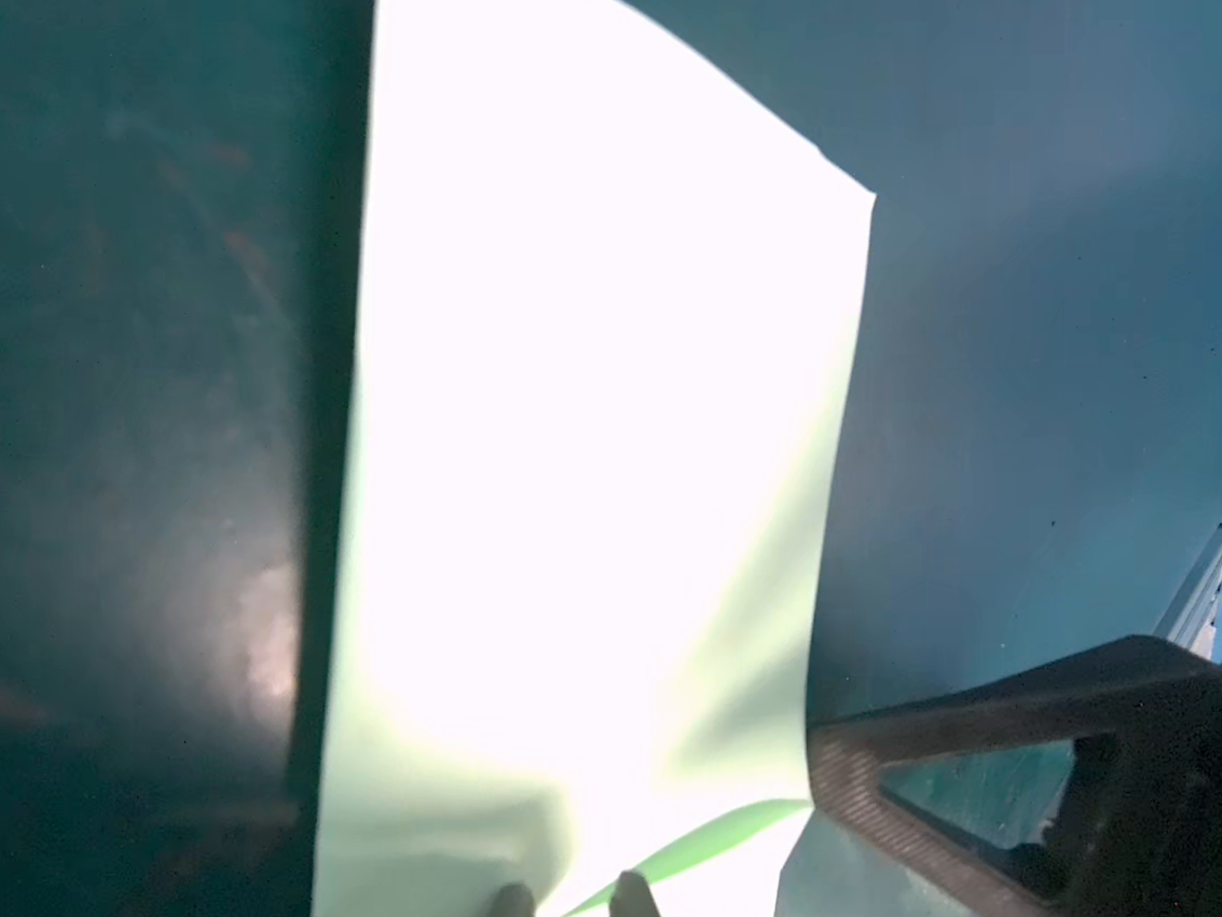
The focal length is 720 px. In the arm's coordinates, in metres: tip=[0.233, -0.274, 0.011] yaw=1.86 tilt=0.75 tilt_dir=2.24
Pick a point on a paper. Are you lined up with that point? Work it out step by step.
Paper: at (589, 398)
Going straight down, the gripper lands at: (542, 865)
Gap right in the image ~ 0.007 m
Gap up in the image ~ 0.058 m
Image right, in the arm's axes = (cos(yaw), sin(yaw)) = (cos(1.86), sin(1.86)) = (-0.285, 0.958)
Image up, in the arm's axes = (-sin(yaw), cos(yaw)) = (-0.958, -0.285)
Move = gap right * image right + gap up * image up = 0.007 * (-0.285, 0.958) + 0.058 * (-0.958, -0.285) = (-0.058, -0.010) m
Target = tip + move = (0.233, -0.274) + (-0.058, -0.010) = (0.175, -0.284) m
Length of the move = sqrt((-0.058)**2 + (-0.010)**2) = 0.059 m
Lined up (within 0.02 m)? 0.059 >= 0.02, so no
